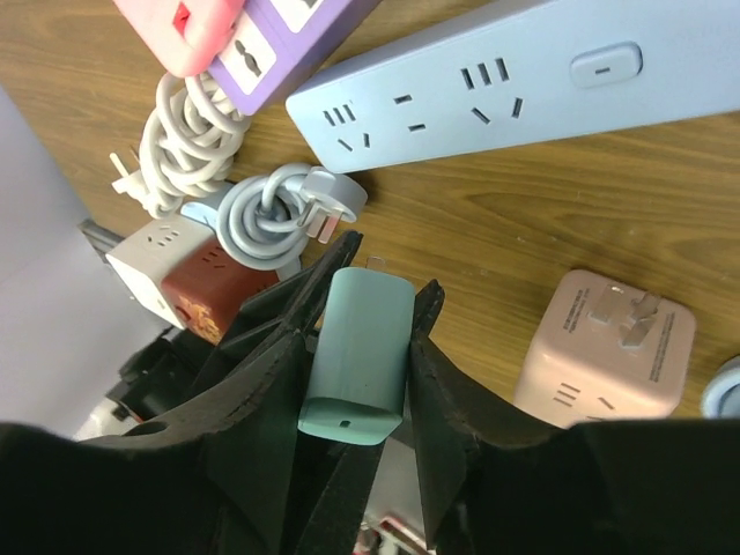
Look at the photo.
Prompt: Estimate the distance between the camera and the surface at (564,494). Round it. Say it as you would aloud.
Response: three centimetres

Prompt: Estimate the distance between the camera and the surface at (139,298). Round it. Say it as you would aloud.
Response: thirty-six centimetres

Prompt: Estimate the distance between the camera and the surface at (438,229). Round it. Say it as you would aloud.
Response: twenty-five centimetres

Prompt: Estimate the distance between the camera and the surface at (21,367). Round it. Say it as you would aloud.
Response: sixty-three centimetres

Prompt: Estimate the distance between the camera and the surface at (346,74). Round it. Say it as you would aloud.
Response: eighteen centimetres

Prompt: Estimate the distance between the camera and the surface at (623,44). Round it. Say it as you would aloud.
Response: twelve centimetres

